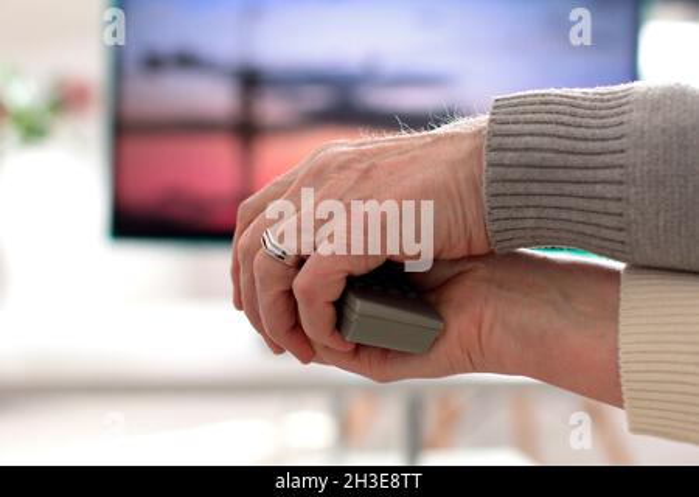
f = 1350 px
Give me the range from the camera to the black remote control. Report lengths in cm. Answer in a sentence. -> From the lens, the black remote control is about 66.3 centimeters away.
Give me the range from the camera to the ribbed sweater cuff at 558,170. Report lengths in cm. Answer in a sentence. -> From the lens, the ribbed sweater cuff at 558,170 is about 64.3 centimeters away.
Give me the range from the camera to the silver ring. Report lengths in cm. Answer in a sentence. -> From the lens, the silver ring is about 66.7 centimeters away.
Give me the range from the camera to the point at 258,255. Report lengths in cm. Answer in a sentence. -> From the lens, the point at 258,255 is about 67.7 centimeters away.
